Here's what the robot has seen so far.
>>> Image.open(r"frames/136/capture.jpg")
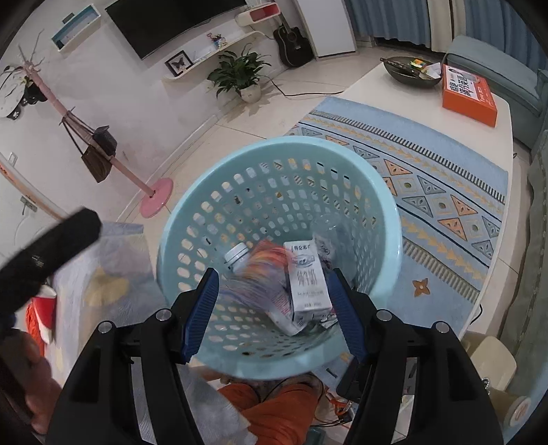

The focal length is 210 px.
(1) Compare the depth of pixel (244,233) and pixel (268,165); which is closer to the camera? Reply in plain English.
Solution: Pixel (268,165) is nearer.
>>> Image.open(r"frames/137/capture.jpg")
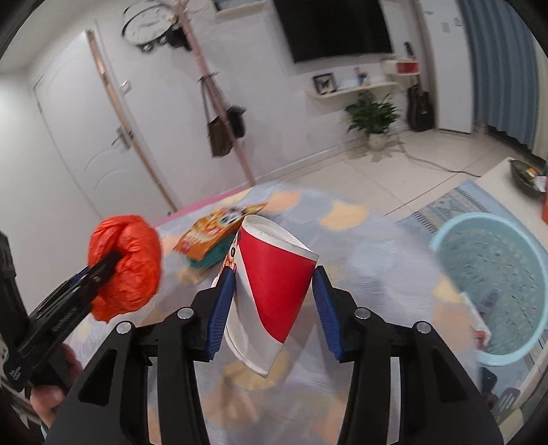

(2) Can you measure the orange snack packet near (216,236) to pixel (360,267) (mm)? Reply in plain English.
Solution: Best guess: 154mm.
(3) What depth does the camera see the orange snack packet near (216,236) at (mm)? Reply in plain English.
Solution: Close to 231mm.
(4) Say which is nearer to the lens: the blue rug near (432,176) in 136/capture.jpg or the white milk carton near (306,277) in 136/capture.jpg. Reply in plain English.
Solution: Pretty sure it's the white milk carton.
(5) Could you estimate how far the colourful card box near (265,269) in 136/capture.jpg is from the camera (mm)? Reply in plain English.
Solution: Around 286mm.
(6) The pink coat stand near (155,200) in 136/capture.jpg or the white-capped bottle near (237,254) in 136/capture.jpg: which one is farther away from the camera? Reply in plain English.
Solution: Farther: the pink coat stand
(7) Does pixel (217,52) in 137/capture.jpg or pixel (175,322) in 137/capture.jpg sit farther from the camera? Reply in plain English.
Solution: Pixel (217,52) in 137/capture.jpg is the more distant one.
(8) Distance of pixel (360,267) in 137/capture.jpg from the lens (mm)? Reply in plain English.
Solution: 189mm or so.
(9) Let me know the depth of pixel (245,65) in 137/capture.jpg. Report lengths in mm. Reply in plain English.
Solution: That's 1250mm.
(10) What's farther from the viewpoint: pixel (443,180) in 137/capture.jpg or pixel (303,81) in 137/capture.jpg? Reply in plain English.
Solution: Pixel (303,81) in 137/capture.jpg sits farther back.
